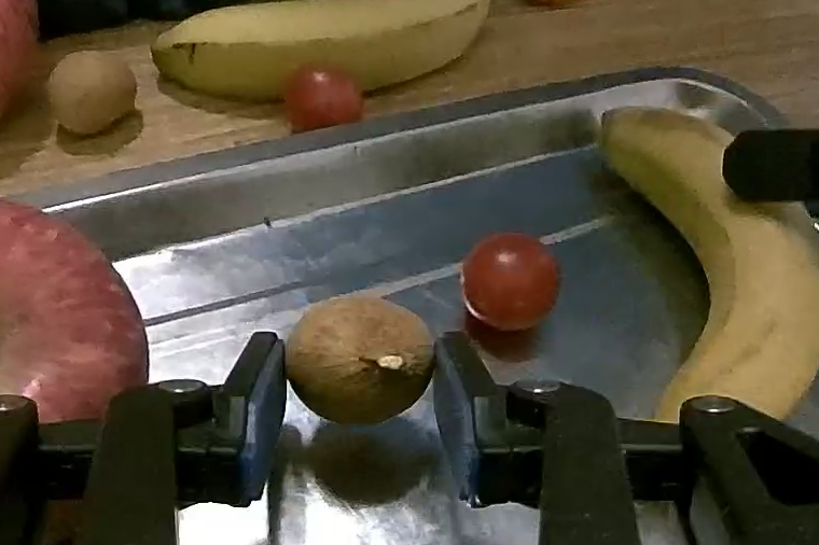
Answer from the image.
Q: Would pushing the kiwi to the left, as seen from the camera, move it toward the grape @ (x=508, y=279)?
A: no
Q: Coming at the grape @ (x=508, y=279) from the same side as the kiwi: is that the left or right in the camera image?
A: left
